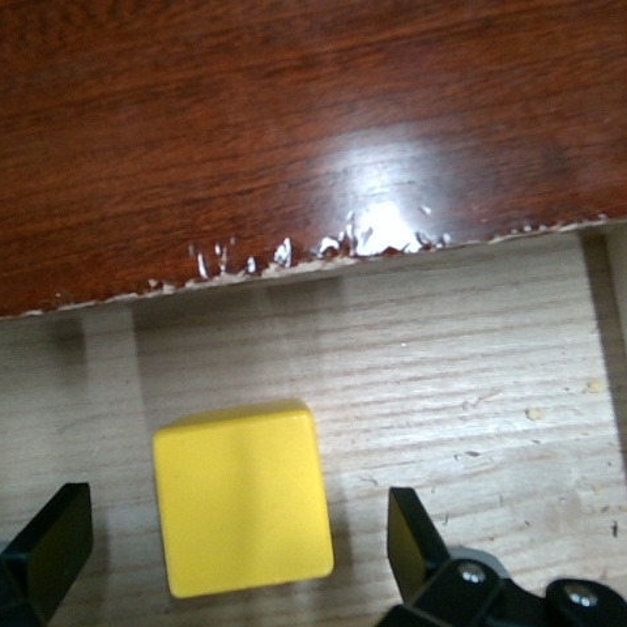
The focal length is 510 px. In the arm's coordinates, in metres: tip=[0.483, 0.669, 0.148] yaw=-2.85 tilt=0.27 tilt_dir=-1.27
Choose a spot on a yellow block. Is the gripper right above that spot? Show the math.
Yellow block: pixel (243, 497)
Where the gripper would land: (244, 499)
Offset right in the image ≈ 0.000 m
Offset up in the image ≈ 0.004 m
Image right, in the arm's axes = (cos(yaw), sin(yaw)) = (cos(-2.85), sin(-2.85)) = (-0.958, -0.287)
Image up, in the arm's axes = (-sin(yaw), cos(yaw)) = (0.287, -0.958)
Move = offset right × image right + offset up × image up = 0.000 × (-0.958, -0.287) + 0.004 × (0.287, -0.958) = (0.001, -0.004) m
Goal = tip + move = (0.483, 0.669) + (0.001, -0.004) = (0.484, 0.665) m
Length of the move = √(0.001² + (-0.004)²) = 0.004 m
Lined up (within 0.02 m)? 0.004 < 0.02, so yes
